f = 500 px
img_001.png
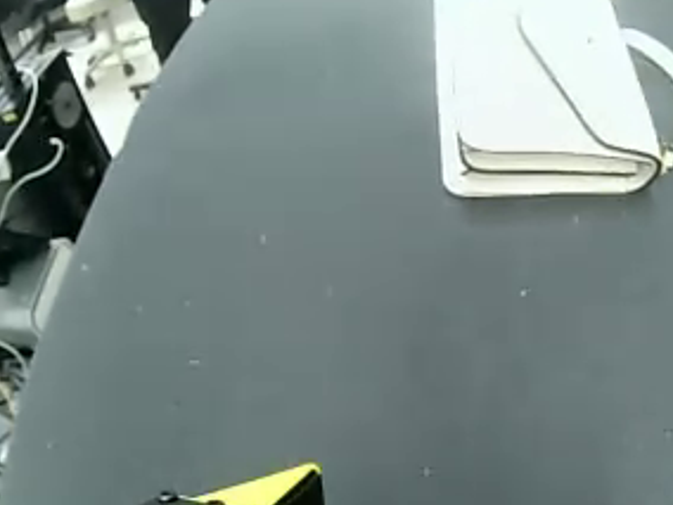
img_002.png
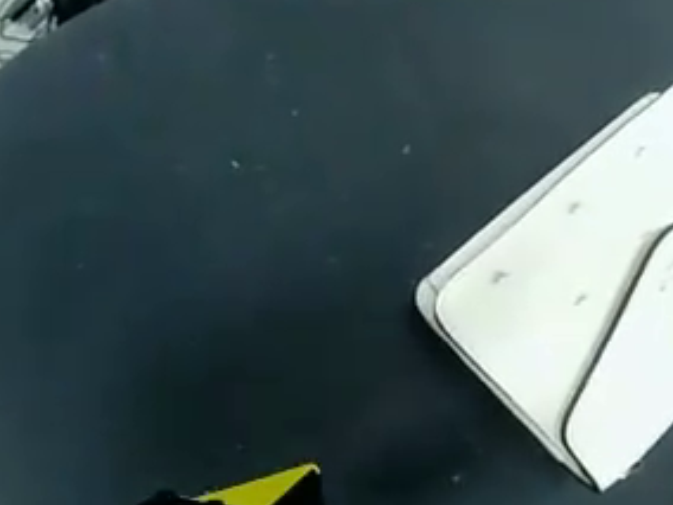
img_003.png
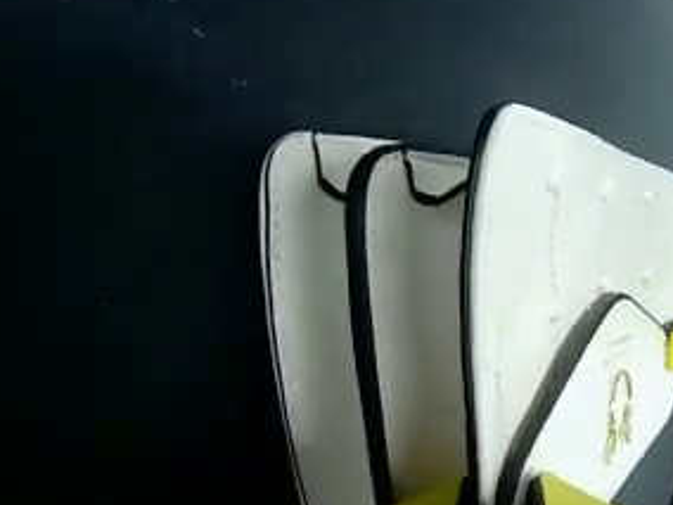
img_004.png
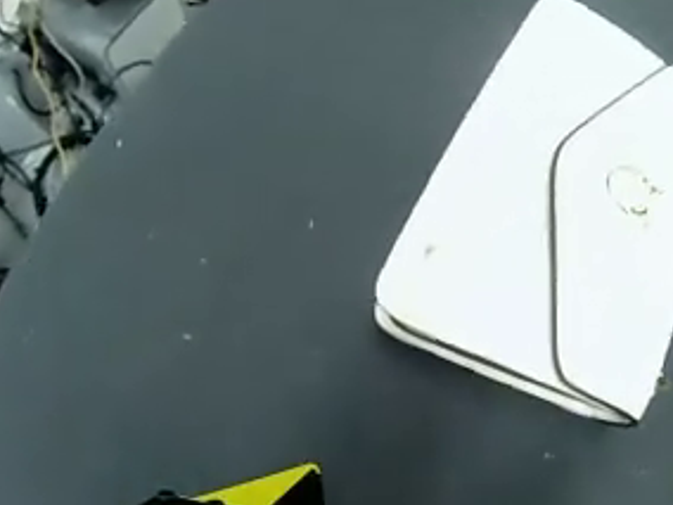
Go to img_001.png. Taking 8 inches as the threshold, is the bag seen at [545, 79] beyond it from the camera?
yes
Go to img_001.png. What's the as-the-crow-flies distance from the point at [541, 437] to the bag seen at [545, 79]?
8.3 inches
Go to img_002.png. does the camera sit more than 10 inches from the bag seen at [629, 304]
no
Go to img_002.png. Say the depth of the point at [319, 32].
10.2 inches
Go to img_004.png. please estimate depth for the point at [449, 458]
8.9 inches
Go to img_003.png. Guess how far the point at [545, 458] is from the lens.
4.0 inches
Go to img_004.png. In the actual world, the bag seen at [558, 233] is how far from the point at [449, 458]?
4.7 inches
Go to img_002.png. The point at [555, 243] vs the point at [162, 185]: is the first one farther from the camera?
no
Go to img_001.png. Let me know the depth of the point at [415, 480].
8.2 inches
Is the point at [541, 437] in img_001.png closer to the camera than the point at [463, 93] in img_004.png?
yes
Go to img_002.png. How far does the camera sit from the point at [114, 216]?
9.6 inches
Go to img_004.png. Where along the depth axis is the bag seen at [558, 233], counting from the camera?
7.8 inches
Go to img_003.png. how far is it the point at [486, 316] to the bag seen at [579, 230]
1.7 inches
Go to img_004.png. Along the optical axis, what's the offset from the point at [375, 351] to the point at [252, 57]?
2.2 inches
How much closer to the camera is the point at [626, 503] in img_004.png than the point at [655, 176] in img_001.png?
2.9 inches
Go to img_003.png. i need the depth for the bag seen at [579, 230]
4.3 inches
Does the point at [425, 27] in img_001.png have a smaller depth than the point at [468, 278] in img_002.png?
no
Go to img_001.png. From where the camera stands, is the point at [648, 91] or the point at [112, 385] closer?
the point at [112, 385]
